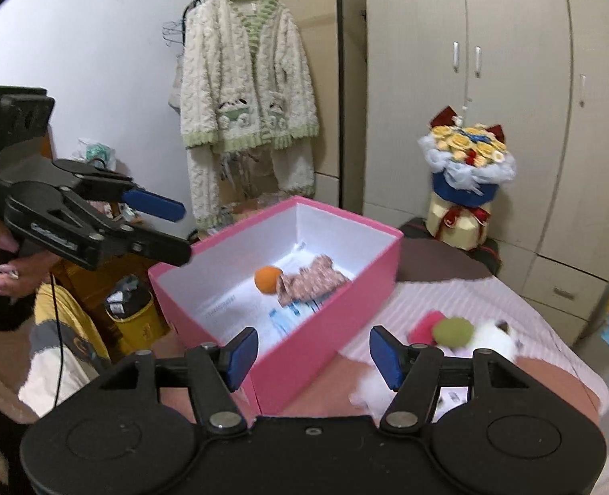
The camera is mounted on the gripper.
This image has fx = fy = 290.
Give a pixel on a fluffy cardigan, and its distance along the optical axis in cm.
(244, 95), 95.9 centimetres
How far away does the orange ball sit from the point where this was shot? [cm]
44.9 centimetres
